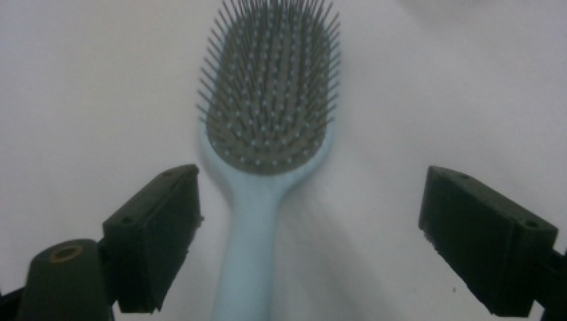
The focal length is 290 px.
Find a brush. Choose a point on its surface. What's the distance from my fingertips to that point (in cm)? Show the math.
Where the fingertips would meet: at (306, 177), depth ≈ 11.2 cm
Brush: at (258, 163), depth ≈ 15.1 cm
Ahead = object depth - fingertip depth = 15.1 - 11.2 = 3.9 cm
Right of the fingertips ≈ -2.1 cm
Down from the fingertips ≈ -0.5 cm
Total distance = sqrt(ahead^2 + right^2 + down^2) = sqrt(3.9^2 + (-2.1)^2 + (-0.5)^2) = 4.5 cm
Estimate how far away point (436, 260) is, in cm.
15.1
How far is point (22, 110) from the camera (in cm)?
16.9
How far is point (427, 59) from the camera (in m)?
0.19
